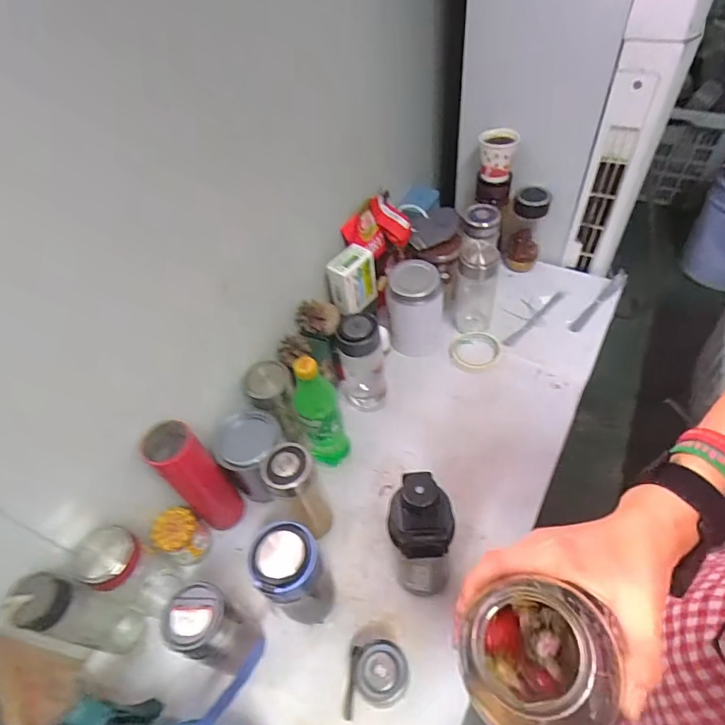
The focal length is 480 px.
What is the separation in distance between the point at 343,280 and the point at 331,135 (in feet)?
0.688

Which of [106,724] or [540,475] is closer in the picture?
[106,724]

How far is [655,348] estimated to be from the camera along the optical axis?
131.2cm

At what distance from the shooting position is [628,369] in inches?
52.04

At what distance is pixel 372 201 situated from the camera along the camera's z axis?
2.648ft

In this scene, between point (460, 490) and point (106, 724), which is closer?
point (106, 724)

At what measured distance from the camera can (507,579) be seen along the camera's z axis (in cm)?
29.4

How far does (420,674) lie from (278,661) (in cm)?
17.9

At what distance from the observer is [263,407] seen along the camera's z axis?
0.703 m

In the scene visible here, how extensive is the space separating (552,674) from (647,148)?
32.14 inches

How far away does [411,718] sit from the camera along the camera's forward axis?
1.906 ft

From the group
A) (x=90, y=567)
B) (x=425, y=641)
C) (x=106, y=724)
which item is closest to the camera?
(x=106, y=724)

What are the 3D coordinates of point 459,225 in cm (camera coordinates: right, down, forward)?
(17.5, -24.7, 86.0)

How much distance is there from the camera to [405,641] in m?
0.620

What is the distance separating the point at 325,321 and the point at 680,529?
56.0 cm

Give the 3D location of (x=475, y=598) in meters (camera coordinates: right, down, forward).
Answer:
(0.070, 0.146, 0.296)

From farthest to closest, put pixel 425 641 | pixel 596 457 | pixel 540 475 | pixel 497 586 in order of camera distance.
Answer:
pixel 596 457
pixel 540 475
pixel 425 641
pixel 497 586

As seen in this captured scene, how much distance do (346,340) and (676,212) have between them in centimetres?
144.1

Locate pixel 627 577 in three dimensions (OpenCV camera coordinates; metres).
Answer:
(0.159, 0.129, 0.287)

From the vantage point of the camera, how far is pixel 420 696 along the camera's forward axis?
0.593 m

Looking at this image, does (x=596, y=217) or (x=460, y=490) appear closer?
(x=460, y=490)

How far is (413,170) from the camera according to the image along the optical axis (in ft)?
2.798

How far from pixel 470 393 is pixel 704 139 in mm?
1203
